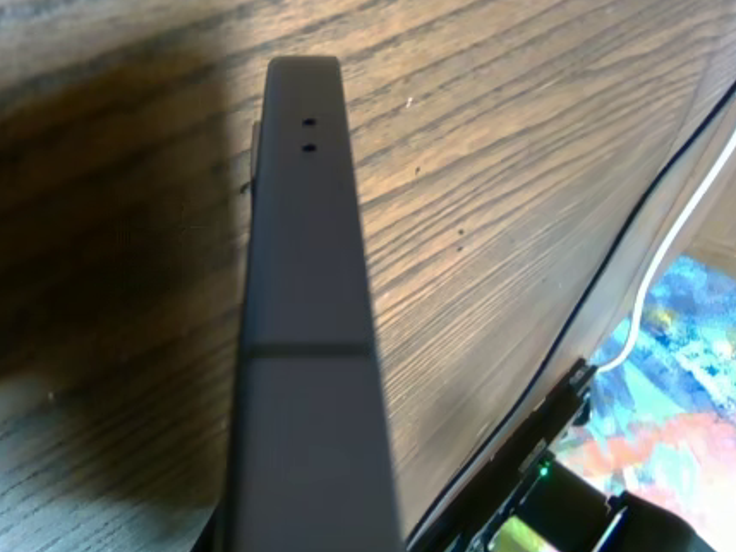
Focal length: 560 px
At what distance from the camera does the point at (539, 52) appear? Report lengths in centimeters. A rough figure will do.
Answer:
Approximately 15 centimeters
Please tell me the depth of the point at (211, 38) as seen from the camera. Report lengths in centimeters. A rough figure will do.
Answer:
Approximately 7 centimeters
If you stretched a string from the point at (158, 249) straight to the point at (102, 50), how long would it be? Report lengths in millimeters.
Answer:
Approximately 30 millimeters
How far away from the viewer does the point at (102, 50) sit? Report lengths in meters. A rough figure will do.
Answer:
Approximately 0.06 meters
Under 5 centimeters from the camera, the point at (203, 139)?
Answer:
No
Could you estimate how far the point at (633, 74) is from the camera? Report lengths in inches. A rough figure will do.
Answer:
Approximately 9 inches
